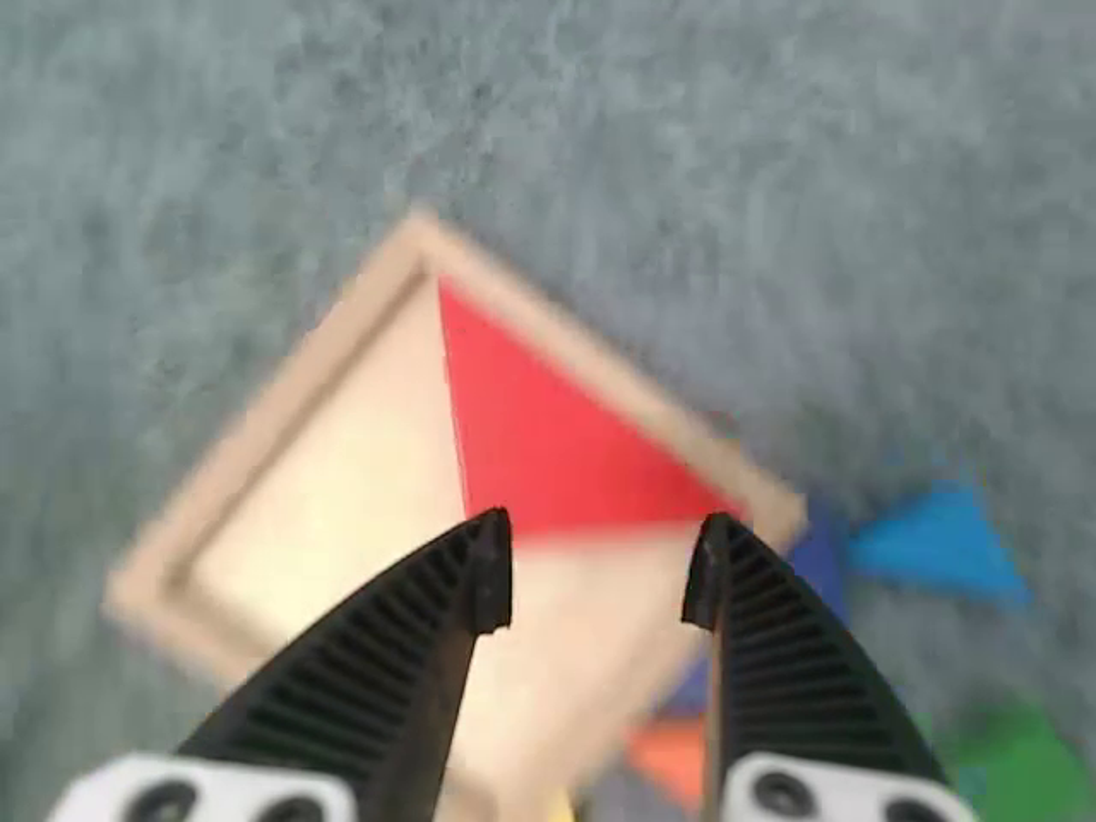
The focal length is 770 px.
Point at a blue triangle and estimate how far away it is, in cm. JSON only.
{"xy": [937, 543], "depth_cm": 19.1}
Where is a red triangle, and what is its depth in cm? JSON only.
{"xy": [545, 452], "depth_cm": 18.9}
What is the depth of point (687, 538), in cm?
19.9
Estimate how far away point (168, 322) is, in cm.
19.3
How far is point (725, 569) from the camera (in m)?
0.112
